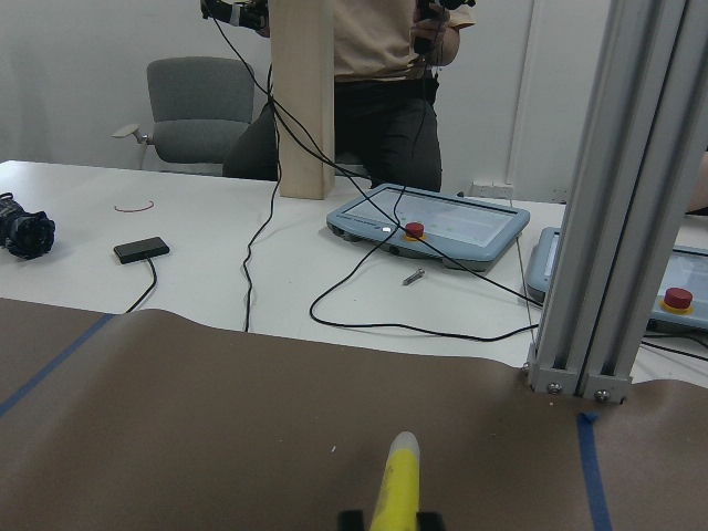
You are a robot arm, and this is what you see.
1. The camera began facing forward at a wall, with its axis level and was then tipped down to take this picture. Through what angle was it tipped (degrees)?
30 degrees
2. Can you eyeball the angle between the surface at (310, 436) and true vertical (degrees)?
90 degrees
